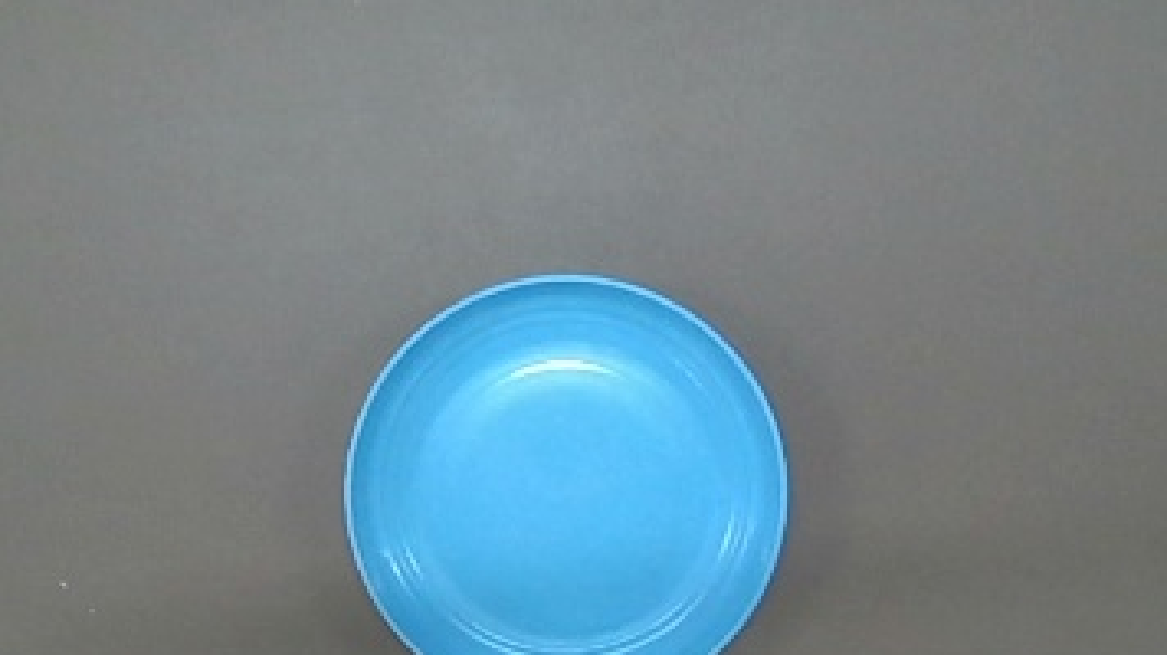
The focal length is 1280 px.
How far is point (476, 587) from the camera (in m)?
0.587
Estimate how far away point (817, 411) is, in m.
0.586
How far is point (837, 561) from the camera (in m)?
0.593
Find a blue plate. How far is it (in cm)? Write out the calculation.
Position in the image: (568, 492)
Endpoints: (345, 494), (788, 494)
Apparent span = 788 - 345 = 443 px
True span: about 19.8 cm
Distance from the camera = focal length * true span / apparent span = 1280 * 19.8 / 443 = 57.2 cm
